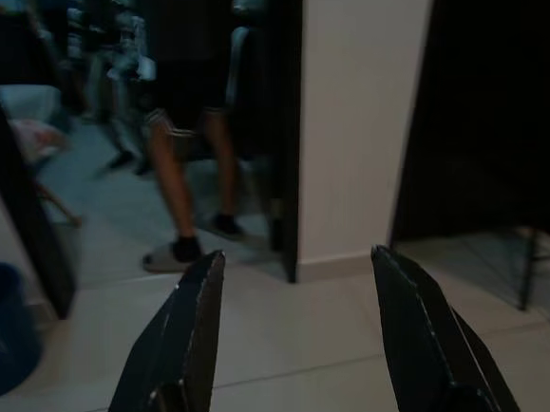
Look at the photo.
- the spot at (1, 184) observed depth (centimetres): 91.8
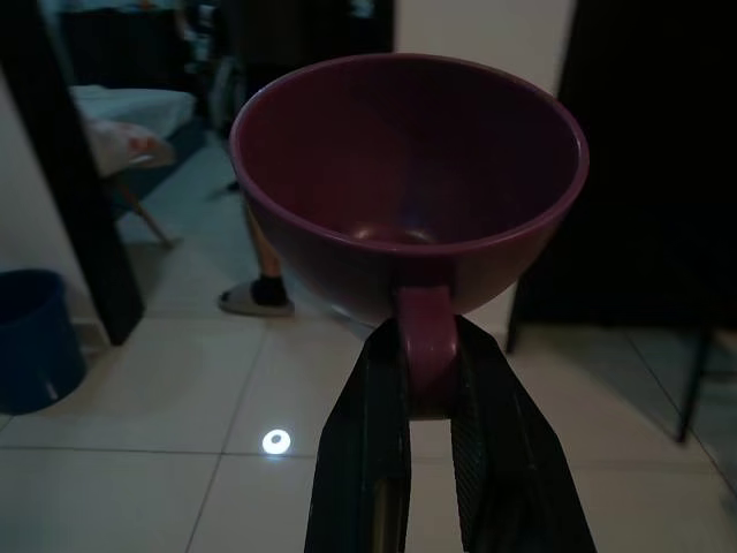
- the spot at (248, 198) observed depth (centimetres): 10.1
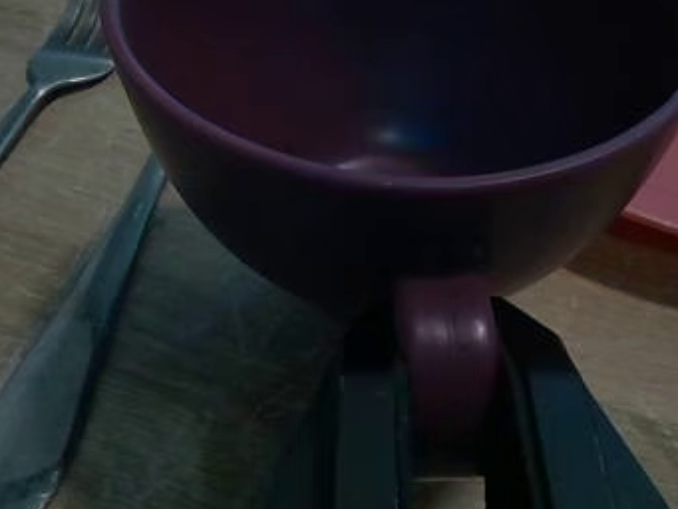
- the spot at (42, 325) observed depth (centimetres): 17.3
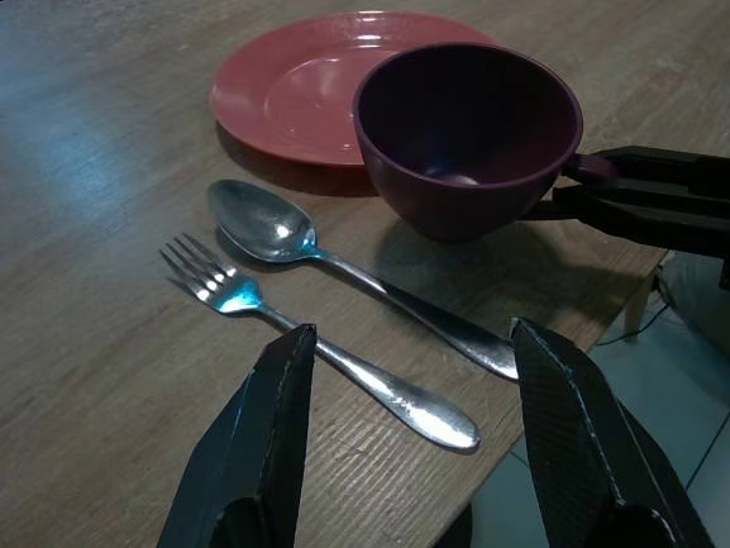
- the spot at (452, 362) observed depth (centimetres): 24.4
